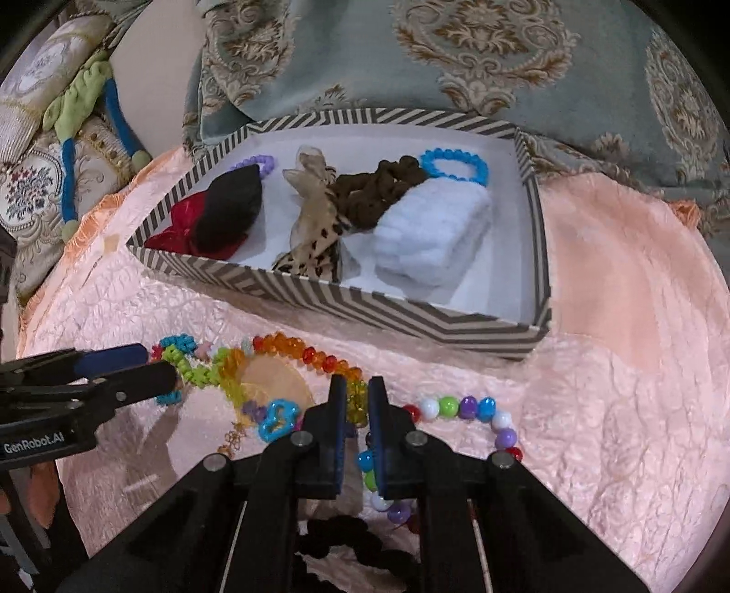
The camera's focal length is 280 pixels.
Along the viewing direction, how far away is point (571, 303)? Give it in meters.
From where the picture was taken, point (571, 303) is about 0.129 meters away.
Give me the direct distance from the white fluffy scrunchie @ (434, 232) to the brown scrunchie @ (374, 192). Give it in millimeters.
As the crow flies, the white fluffy scrunchie @ (434, 232) to the brown scrunchie @ (374, 192) is 72 millimeters.
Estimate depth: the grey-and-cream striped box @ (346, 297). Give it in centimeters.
From where the picture was taken, the grey-and-cream striped box @ (346, 297) is about 12.4 centimeters away.
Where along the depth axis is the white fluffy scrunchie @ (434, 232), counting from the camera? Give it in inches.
The white fluffy scrunchie @ (434, 232) appears at a camera distance of 5.0 inches.
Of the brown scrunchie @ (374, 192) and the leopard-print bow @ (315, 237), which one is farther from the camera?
Seen from the camera, of the leopard-print bow @ (315, 237) and the brown scrunchie @ (374, 192) the further one is the brown scrunchie.
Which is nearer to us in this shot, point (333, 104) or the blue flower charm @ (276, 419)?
Between point (333, 104) and the blue flower charm @ (276, 419), the one closer to the camera is the blue flower charm @ (276, 419).
